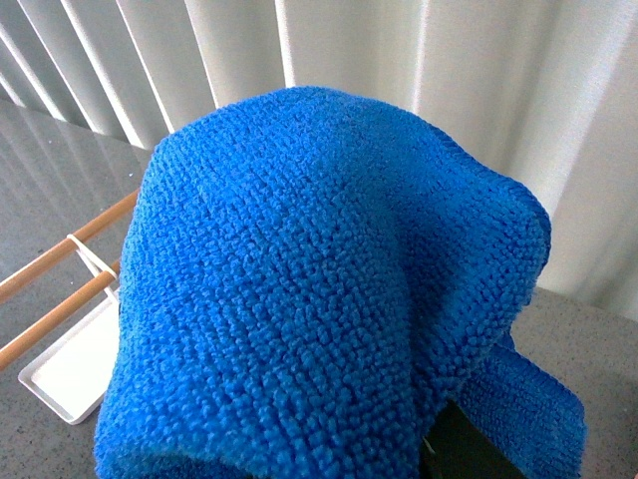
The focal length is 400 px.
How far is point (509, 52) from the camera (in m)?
0.382
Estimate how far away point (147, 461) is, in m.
0.062
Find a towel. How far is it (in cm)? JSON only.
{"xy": [331, 271], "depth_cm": 6.6}
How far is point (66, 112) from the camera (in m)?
0.831
